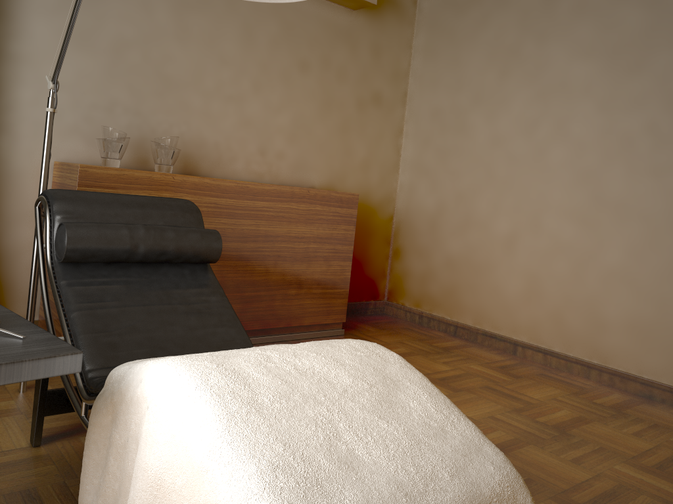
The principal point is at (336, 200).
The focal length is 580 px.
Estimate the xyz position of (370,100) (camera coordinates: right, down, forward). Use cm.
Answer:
(25, -73, 422)

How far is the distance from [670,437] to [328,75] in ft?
9.20

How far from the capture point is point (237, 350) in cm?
136

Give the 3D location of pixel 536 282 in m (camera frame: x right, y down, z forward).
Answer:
(1.22, 0.50, 3.53)

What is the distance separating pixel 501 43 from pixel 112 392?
3330mm

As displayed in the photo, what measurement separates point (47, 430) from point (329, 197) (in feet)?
6.44

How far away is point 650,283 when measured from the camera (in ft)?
9.96

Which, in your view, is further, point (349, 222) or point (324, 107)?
point (324, 107)

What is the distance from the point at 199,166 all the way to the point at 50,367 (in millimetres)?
2348

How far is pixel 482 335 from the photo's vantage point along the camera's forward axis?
3.79 meters

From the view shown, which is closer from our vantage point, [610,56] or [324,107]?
[610,56]

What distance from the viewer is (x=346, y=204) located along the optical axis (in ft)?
11.7

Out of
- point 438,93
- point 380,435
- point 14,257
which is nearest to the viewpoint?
point 380,435

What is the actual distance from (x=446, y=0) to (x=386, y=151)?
1185mm

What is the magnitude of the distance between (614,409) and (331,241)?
67.7 inches

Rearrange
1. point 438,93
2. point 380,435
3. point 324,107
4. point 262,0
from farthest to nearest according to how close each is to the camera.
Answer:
point 438,93 → point 324,107 → point 262,0 → point 380,435

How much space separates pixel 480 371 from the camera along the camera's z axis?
317 cm

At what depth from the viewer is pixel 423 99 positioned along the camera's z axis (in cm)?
434

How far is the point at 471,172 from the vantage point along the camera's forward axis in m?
3.96

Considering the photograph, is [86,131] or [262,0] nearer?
[262,0]

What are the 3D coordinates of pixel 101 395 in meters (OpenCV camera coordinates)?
(-0.56, 0.46, 1.37)

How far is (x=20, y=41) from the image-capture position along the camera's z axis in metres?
2.76

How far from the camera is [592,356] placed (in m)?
3.24
